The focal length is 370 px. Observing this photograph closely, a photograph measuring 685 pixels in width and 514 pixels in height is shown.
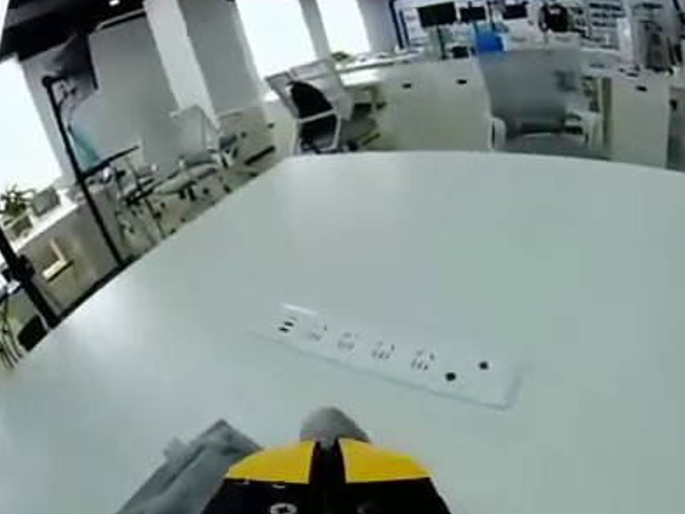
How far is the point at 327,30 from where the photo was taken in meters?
5.637

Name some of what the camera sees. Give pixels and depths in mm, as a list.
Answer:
- table (579, 289): 357 mm

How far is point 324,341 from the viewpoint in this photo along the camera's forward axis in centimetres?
39.2

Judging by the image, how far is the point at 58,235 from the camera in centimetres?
163.5

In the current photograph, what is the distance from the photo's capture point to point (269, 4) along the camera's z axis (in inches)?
189.85

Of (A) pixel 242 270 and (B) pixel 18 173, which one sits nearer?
(A) pixel 242 270

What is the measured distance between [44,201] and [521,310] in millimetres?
3170

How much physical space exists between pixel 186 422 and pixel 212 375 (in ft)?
0.221

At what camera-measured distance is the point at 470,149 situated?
7.292 ft

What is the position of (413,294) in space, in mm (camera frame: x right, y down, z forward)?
(82, 43, 424)

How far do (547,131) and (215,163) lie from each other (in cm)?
257.2

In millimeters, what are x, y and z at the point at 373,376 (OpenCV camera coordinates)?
(30, 112, 336)

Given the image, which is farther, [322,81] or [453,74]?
[322,81]

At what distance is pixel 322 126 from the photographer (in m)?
2.311

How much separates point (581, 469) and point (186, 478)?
331mm

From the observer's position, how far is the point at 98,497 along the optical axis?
0.251 metres

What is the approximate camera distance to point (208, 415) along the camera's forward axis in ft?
1.089

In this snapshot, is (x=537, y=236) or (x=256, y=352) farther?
(x=537, y=236)
